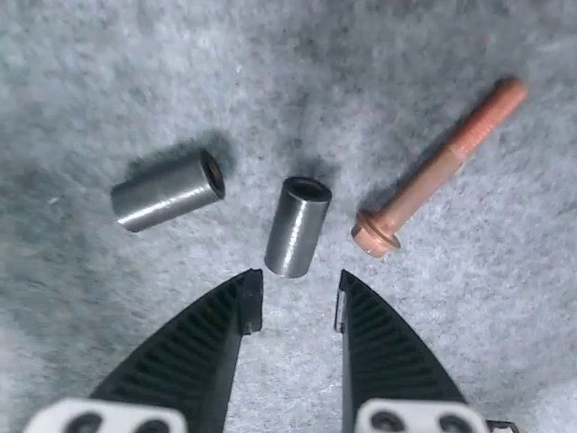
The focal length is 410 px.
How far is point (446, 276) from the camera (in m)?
0.18
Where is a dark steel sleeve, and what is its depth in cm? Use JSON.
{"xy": [297, 225], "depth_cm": 14.1}
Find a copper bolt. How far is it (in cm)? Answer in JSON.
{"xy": [436, 172], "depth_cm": 14.1}
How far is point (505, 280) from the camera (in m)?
0.18
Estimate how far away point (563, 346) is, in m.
0.21
